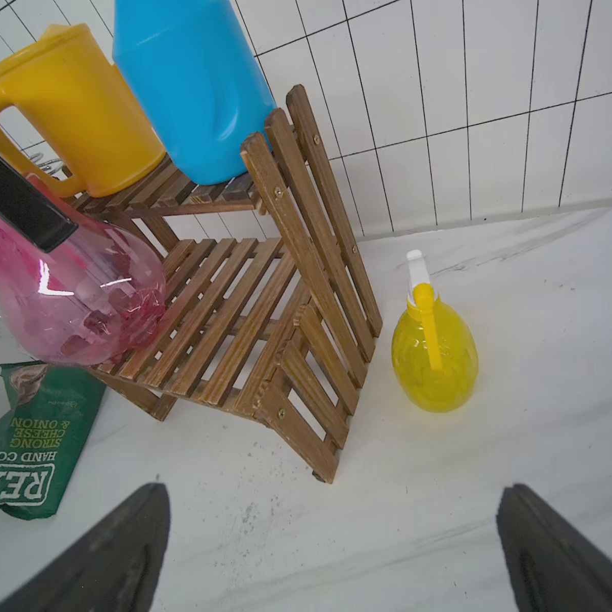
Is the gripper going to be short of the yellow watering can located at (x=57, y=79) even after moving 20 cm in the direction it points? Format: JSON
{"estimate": true}
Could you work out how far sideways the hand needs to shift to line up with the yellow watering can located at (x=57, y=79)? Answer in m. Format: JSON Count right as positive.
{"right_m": -0.244}
